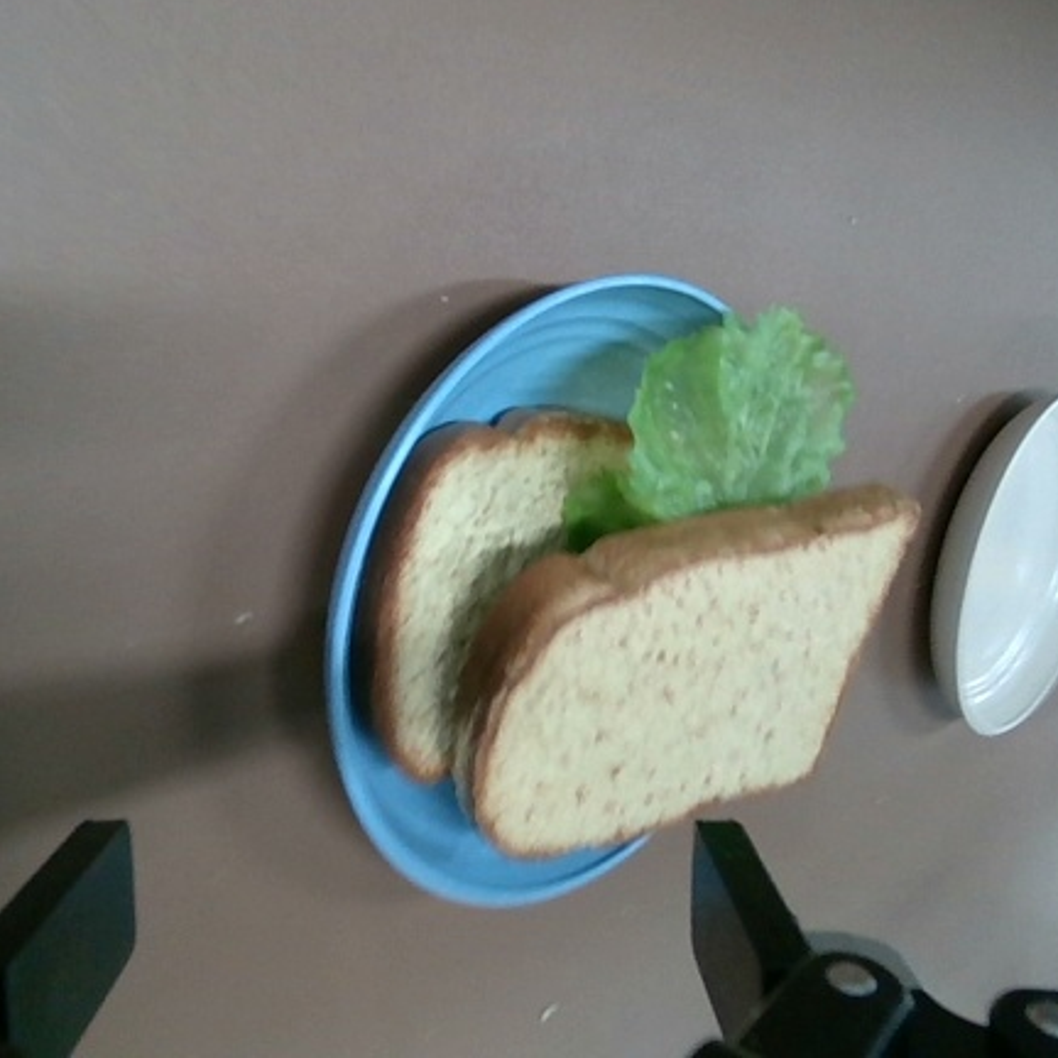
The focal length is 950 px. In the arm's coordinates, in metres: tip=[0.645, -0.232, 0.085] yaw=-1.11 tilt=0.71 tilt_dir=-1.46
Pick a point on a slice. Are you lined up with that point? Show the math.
Slice: at (655, 677)
Spot straight below the gripper: (192, 641)
Error right in the picture ≈ 0.109 m
Error up in the picture ≈ -0.026 m
Picture right, in the arm's axes = (cos(yaw), sin(yaw)) = (cos(-1.11), sin(-1.11)) = (0.445, -0.896)
Picture up, in the arm's axes = (-sin(yaw), cos(yaw)) = (0.896, 0.445)
Move = error right * picture right + error up * picture up = 0.109 * (0.445, -0.896) + (-0.026) * (0.896, 0.445) = (0.025, -0.109) m
Target = tip + move = (0.645, -0.232) + (0.025, -0.109) = (0.670, -0.341) m
Distance to move = sqrt(0.025^2 + (-0.109)^2) = 0.112 m
Lined up (within 0.02 m)? 0.112 >= 0.02, so no
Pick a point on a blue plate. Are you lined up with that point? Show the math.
Blue plate: at (574, 348)
Spot straight below the gripper: (192, 641)
Error right in the picture ≈ 0.115 m
Error up in the picture ≈ 0.061 m
Picture right, in the arm's axes = (cos(yaw), sin(yaw)) = (cos(-1.11), sin(-1.11)) = (0.445, -0.896)
Picture up, in the arm's axes = (-sin(yaw), cos(yaw)) = (0.896, 0.445)
Move = error right * picture right + error up * picture up = 0.115 * (0.445, -0.896) + 0.061 * (0.896, 0.445) = (0.106, -0.076) m
Target = tip + move = (0.645, -0.232) + (0.106, -0.076) = (0.751, -0.308) m
Distance to move = sqrt(0.106^2 + (-0.076)^2) = 0.130 m
Lined up (within 0.02 m)? 0.130 >= 0.02, so no
